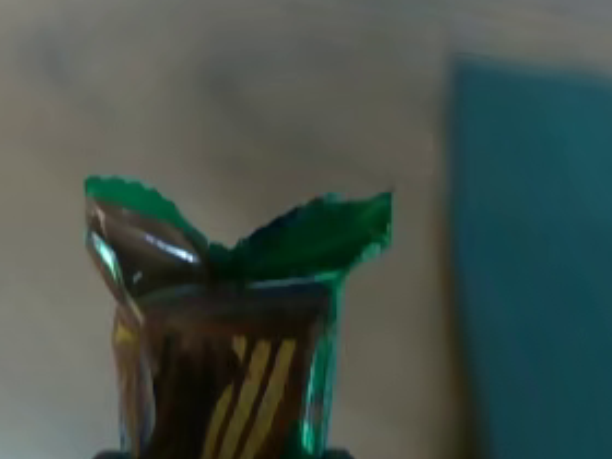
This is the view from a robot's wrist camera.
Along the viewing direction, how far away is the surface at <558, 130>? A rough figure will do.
37 cm
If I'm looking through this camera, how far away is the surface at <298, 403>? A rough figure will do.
8 cm
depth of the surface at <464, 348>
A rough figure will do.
34 cm
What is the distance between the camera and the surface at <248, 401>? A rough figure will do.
8 cm
